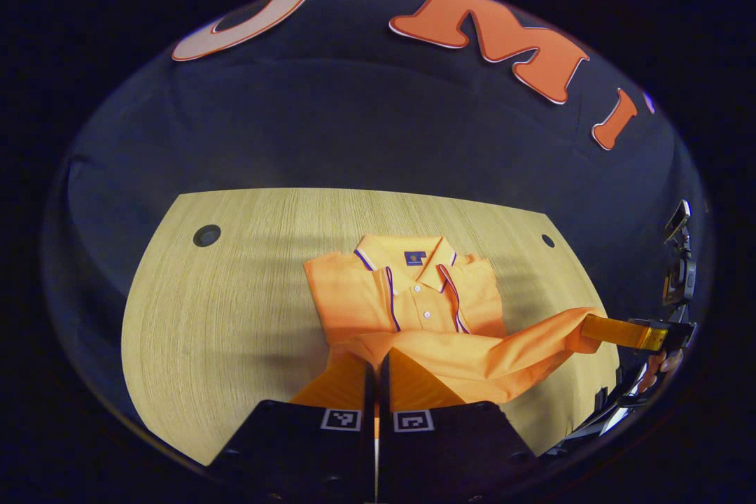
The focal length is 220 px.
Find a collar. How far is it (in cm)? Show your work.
Location: (381, 249)
Endpoints: (362, 262), (452, 265)
Size in pixels = sqrt((452 - 362)^2 + (265 - 262)^2) = 90 px
Actual size: about 15.9 cm
Distance from the camera = focal length * actual size / size in pixels = 220 * 15.9 / 90 = 38.9 cm
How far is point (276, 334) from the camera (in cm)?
24.7
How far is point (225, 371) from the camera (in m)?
0.190
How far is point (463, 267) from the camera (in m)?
0.383
